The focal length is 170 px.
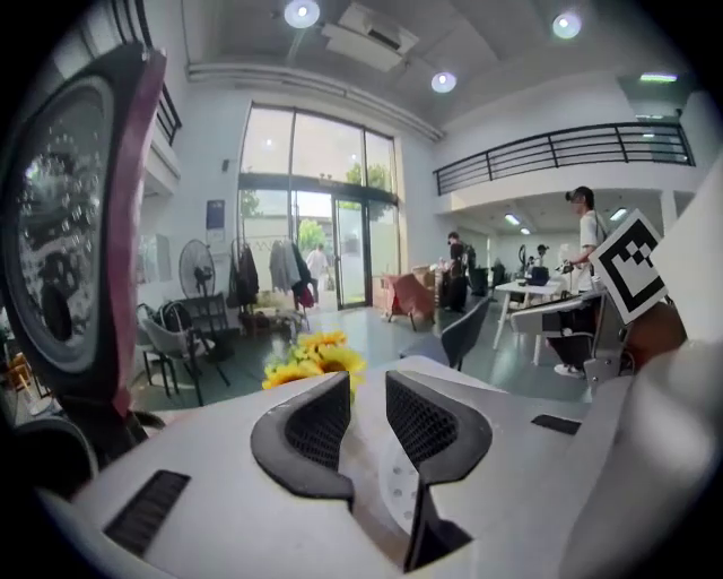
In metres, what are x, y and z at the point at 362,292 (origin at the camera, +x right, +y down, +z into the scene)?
(-0.117, 0.077, 3.815)

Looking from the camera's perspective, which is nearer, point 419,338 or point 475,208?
point 419,338

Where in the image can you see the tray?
(395, 498)

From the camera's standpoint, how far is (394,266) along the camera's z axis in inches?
168.97

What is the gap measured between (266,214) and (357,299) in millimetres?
2465

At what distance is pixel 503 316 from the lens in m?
1.59

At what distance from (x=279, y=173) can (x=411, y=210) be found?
3062mm

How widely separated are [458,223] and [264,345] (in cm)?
601.9

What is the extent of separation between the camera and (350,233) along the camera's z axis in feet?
11.59

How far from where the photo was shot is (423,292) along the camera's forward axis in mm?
2458

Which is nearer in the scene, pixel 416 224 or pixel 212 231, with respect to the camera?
pixel 212 231

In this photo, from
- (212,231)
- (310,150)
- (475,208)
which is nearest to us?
(212,231)

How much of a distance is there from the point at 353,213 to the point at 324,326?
2401 millimetres

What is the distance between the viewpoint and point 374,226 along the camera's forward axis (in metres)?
3.83

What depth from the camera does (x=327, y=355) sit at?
24.4 cm

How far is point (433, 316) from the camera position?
2.97 m

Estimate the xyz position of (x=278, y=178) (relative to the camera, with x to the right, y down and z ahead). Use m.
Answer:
(-1.603, -2.002, 2.583)

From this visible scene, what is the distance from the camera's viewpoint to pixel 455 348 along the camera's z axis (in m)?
0.80
